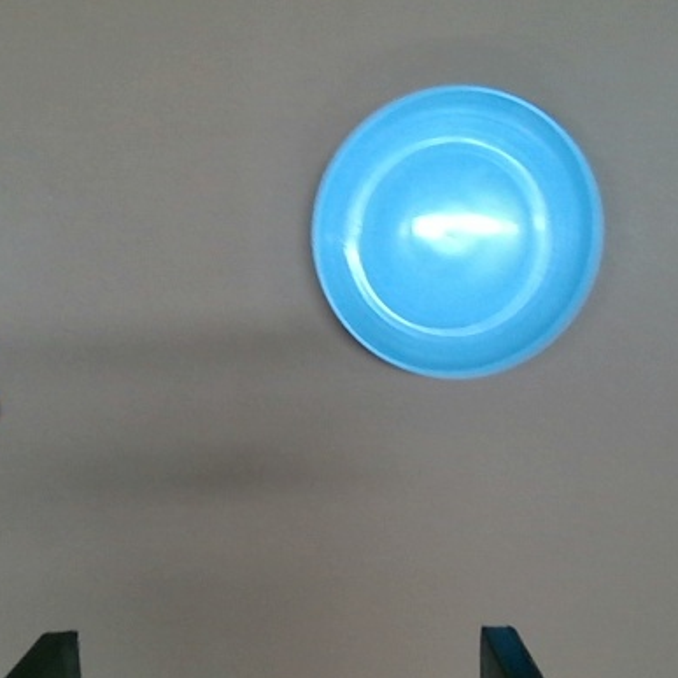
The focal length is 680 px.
(1) Tell me whether the blue plate near (456, 230) is left or right of the end effector.
Options: left | right
Solution: right
(2) Depth of the blue plate near (456, 230) from the viewer?
Options: 0.736 m | 1.720 m | 0.482 m | 1.125 m
Solution: 0.482 m
(3) how far up or down should you move the gripper, in its own frame, to line up on the blue plate near (456, 230)?
Options: down by 0.138 m | up by 0.138 m
Solution: up by 0.138 m
